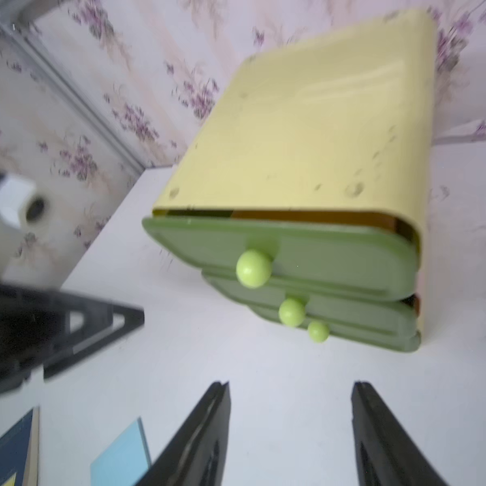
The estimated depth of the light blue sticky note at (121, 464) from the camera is 341 mm.
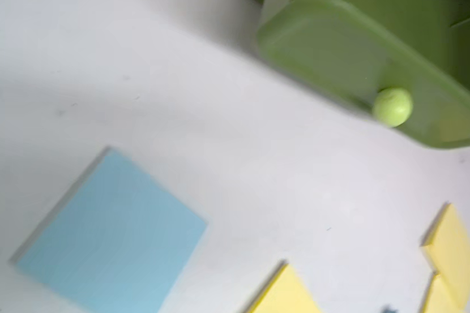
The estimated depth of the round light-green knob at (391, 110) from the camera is 237 mm.
